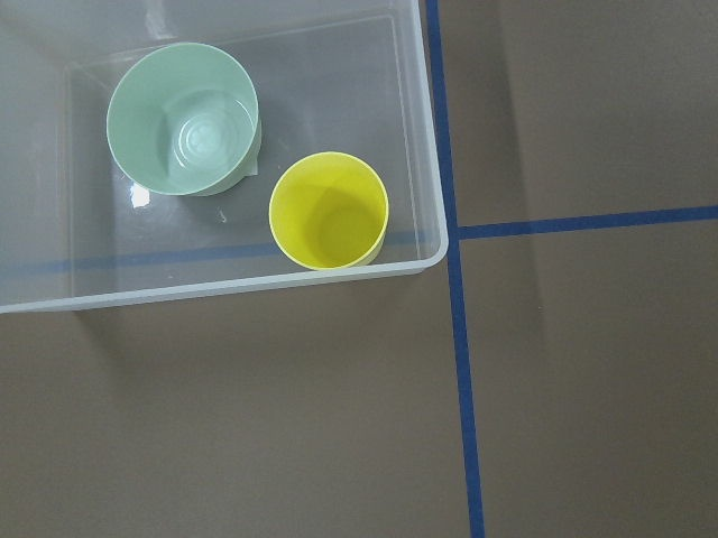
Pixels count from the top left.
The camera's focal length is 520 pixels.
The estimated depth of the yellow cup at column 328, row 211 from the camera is 41 centimeters.
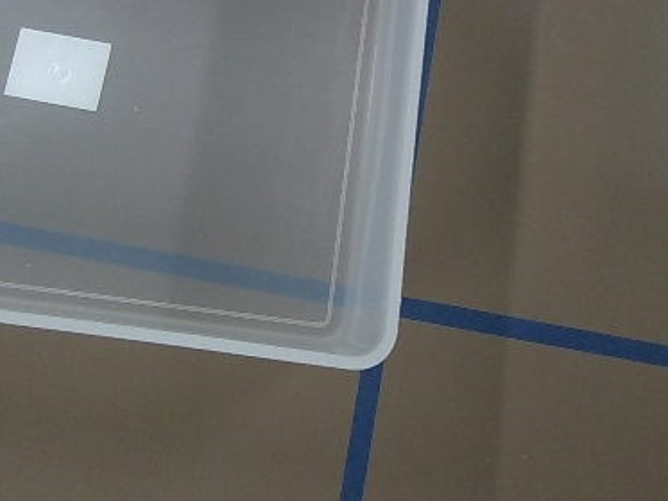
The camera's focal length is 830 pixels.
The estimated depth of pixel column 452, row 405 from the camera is 39 centimeters.
